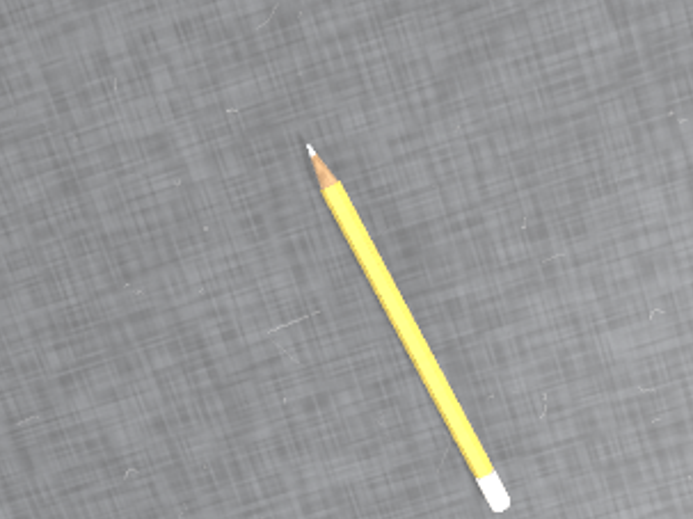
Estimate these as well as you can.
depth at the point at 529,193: 361 mm
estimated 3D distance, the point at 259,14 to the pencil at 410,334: 118 mm
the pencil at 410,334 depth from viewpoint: 368 mm
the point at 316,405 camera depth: 382 mm
